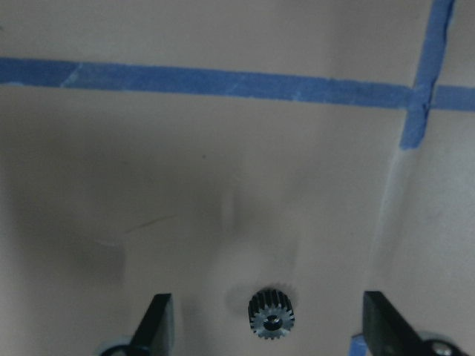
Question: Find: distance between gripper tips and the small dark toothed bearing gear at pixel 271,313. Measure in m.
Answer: Something like 0.007 m.

